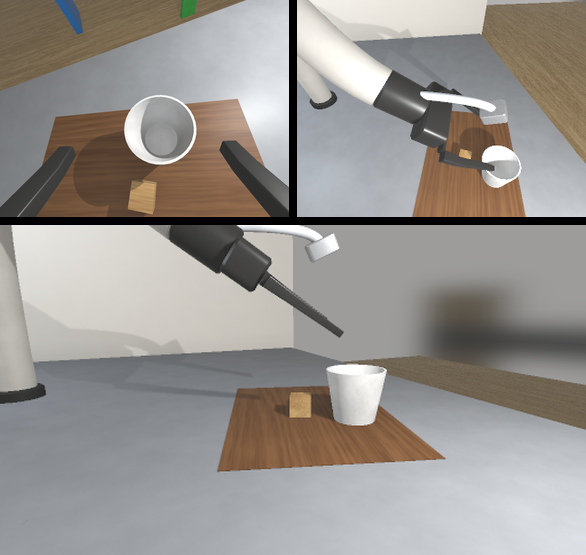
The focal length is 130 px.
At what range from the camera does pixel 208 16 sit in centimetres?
36.0

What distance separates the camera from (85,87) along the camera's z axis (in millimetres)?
319

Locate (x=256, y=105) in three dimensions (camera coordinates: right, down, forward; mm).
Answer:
(206, -5, 238)

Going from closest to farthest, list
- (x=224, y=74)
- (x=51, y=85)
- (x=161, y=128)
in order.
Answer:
(x=161, y=128) → (x=224, y=74) → (x=51, y=85)

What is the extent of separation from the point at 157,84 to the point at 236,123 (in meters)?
0.17

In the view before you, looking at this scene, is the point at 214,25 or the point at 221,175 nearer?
the point at 221,175

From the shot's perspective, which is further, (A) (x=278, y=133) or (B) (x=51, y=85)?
(B) (x=51, y=85)

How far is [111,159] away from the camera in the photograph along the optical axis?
0.771 feet

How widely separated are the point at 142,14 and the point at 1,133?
1.94 meters

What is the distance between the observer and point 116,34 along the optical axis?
1.60m

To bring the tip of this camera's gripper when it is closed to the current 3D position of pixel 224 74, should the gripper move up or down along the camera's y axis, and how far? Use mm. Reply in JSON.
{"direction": "up", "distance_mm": 103}

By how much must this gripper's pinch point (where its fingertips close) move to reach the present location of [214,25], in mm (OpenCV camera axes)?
(183, -250, 250)

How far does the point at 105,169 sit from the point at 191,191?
145 mm

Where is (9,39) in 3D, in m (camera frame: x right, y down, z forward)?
(-2.010, -1.020, 1.926)

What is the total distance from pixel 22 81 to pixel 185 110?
1987 mm

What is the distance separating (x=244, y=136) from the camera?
218 mm

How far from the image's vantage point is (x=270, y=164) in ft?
0.65

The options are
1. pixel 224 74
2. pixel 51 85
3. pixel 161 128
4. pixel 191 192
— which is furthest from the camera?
pixel 51 85

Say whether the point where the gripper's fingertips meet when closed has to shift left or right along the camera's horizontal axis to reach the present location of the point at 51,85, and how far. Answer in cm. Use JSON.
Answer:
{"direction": "left", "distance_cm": 24.6}

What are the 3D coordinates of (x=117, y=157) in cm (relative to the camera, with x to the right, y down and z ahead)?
(-5.0, 8.8, 23.5)

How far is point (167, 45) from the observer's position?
0.34 meters

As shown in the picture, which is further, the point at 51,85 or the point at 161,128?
the point at 51,85

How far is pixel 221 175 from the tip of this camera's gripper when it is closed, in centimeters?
17.6

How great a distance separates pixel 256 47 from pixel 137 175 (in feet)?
1.22

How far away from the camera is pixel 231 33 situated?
0.32m

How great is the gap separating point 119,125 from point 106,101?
69 millimetres

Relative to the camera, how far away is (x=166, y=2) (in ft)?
5.70
